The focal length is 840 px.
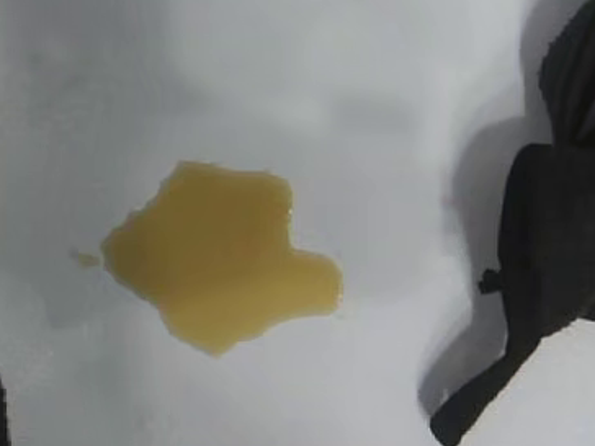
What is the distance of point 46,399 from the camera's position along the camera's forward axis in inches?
11.48

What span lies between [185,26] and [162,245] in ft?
0.231

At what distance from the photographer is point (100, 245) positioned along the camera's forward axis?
28.0cm

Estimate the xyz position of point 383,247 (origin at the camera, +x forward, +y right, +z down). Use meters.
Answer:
(0.254, 0.026, 0.007)

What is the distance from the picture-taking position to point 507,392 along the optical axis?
0.248 metres

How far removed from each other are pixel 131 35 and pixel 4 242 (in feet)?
0.279

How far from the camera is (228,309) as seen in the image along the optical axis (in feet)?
0.885

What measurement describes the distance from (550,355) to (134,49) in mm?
158

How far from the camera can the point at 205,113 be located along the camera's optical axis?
263 mm

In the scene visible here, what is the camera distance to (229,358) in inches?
10.72

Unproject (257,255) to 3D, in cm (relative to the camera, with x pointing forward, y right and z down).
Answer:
(26.5, -1.3, 1.0)

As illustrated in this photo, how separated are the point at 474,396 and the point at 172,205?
0.111 metres

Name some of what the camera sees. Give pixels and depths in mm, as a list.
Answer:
- stain [213,260]: 269 mm

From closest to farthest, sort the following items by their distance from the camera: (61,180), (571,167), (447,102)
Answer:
(571,167) < (447,102) < (61,180)

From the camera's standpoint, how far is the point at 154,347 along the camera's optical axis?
0.279 metres

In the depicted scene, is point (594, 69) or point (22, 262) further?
point (22, 262)

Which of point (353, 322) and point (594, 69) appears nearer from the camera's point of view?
point (594, 69)

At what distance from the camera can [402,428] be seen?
25.9 cm
